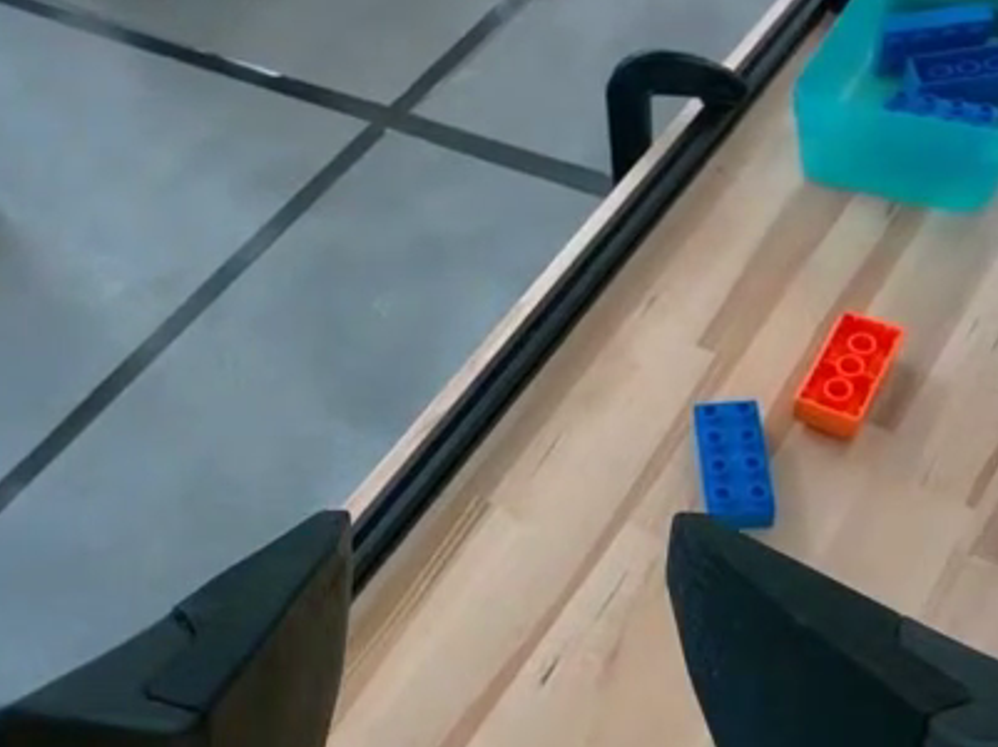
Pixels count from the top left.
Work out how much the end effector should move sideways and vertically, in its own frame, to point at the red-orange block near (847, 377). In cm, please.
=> right by 18.7 and down by 6.5
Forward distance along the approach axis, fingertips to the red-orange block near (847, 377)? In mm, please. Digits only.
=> 287
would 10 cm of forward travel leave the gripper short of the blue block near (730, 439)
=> Yes
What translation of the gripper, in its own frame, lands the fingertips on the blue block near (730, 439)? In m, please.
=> right by 0.128, down by 0.093 and forward by 0.276
